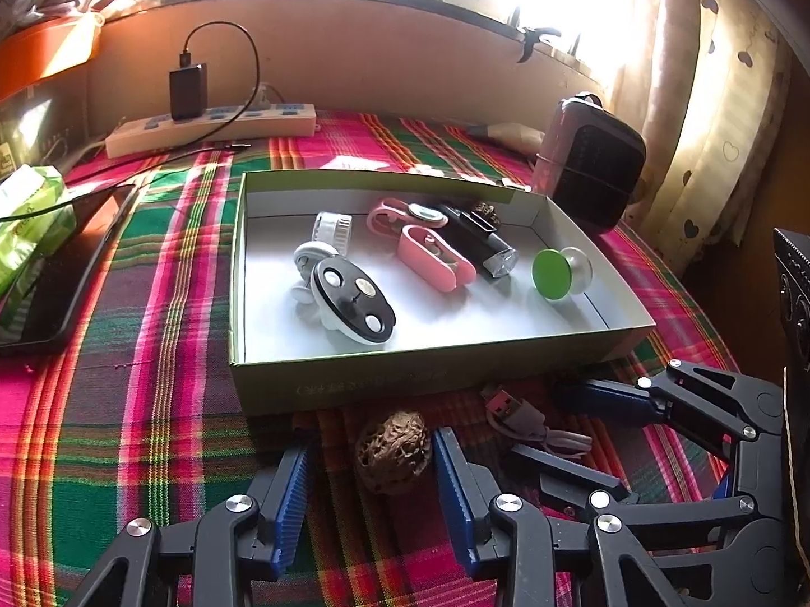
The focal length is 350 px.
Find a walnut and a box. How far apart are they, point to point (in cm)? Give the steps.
Walnut: at (392, 454), depth ≈ 11.0 cm
Box: at (305, 376), depth ≈ 11.2 cm
Offset across the image ≈ 3.9 cm
Depth offset = 11.2 - 11.0 = 0.2 cm
Total distance = sqrt(offset across the image^2 + depth offset^2) = sqrt(3.9^2 + 0.2^2) = 3.9 cm
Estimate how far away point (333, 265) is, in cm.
15.1
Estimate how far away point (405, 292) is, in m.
0.187
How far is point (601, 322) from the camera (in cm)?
20.9
